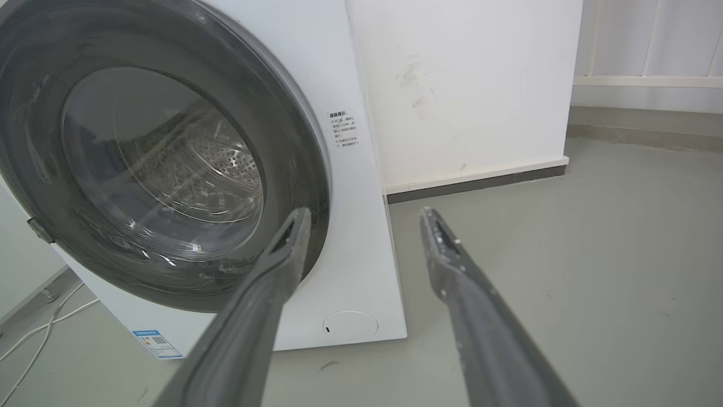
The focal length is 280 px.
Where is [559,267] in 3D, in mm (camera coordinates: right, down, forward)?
(499, 165, 683)

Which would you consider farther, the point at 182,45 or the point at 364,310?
the point at 364,310

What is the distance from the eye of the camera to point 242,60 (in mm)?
286

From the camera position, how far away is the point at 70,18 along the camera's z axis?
0.280 m

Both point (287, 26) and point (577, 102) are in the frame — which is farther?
point (577, 102)

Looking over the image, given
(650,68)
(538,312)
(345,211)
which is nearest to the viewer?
(345,211)

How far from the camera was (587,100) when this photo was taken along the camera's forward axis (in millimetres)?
1160

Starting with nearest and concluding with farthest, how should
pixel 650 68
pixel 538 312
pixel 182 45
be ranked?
pixel 182 45, pixel 538 312, pixel 650 68

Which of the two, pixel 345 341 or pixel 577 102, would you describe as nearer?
pixel 345 341

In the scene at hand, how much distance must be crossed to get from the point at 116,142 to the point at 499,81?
957 millimetres

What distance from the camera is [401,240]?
905mm

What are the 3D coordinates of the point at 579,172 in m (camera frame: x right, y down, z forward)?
(0.812, -0.109, 1.004)

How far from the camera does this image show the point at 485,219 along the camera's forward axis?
0.907 m

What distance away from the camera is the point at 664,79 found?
92.5cm

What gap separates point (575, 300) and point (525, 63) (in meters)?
0.667

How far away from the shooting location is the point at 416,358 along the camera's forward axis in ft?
1.899

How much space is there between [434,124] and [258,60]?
755 millimetres

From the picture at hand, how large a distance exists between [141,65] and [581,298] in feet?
2.892

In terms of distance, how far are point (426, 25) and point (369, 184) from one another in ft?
2.094

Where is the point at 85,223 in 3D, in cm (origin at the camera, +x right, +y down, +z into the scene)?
(-44.4, 3.4, 43.5)

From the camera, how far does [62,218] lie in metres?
0.421

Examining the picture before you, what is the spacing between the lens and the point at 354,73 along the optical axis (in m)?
0.332

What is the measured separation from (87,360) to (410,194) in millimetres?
1141
